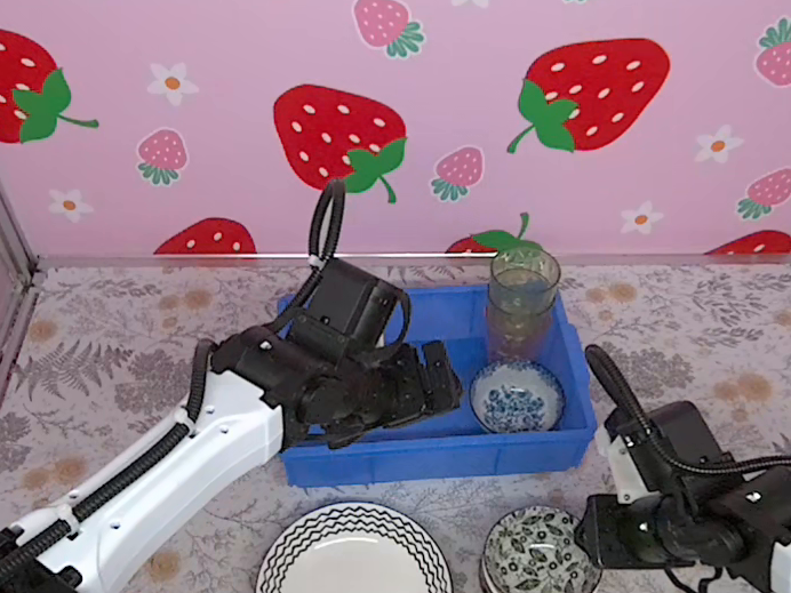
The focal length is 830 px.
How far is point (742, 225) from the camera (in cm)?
122.5
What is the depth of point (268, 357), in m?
0.595
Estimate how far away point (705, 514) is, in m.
0.618
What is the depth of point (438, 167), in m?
1.156
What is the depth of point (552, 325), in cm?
105.1
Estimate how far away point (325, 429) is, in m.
0.799
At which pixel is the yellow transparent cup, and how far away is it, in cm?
(521, 319), 100.9 cm
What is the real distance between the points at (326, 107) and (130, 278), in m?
0.386
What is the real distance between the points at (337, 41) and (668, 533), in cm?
68.4
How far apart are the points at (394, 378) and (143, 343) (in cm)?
53.1
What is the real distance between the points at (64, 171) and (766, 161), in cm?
96.9
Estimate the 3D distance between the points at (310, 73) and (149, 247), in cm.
38.8
